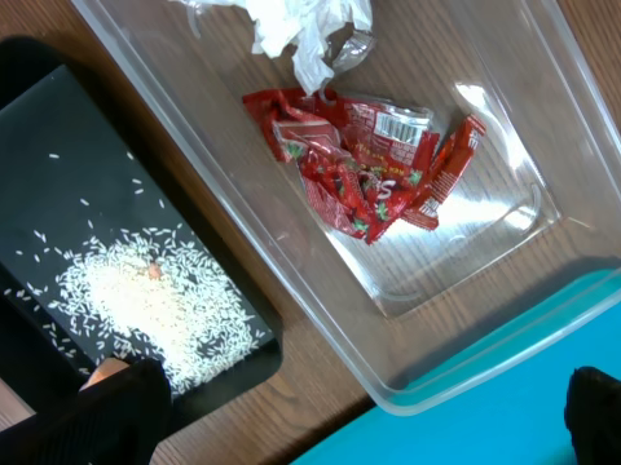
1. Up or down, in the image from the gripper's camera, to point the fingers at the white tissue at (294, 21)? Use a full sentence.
As shown by the wrist cam, the gripper reaches the white tissue at (294, 21) in aim by moving up.
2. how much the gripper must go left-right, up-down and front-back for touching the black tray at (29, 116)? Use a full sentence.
Expressed in the hand's own frame, the displacement to the black tray at (29, 116) is 238 millimetres to the left, 18 millimetres up and 226 millimetres forward.
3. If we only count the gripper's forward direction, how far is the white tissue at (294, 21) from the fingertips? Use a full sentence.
Along where the gripper points, the separation between its tips and the white tissue at (294, 21) is 196 millimetres.
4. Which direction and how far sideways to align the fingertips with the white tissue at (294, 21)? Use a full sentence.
Compared with the fingertips, the white tissue at (294, 21) sits off to the side by 42 millimetres to the left.
